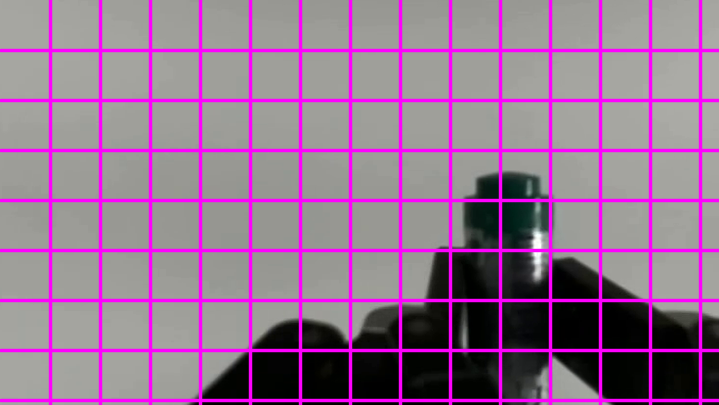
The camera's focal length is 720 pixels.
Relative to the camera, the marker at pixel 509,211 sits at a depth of 15.2 cm.
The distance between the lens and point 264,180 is 31.8 cm.
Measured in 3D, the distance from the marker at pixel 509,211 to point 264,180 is 18.2 cm.
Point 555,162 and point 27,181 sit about 23.8 cm from each other.
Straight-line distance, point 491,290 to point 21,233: 25.3 cm.
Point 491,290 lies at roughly 15.2 cm from the camera.
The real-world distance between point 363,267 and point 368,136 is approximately 5.9 cm.
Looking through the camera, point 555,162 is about 29.9 cm away.
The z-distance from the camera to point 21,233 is 32.9 cm.
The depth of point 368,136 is 31.6 cm.
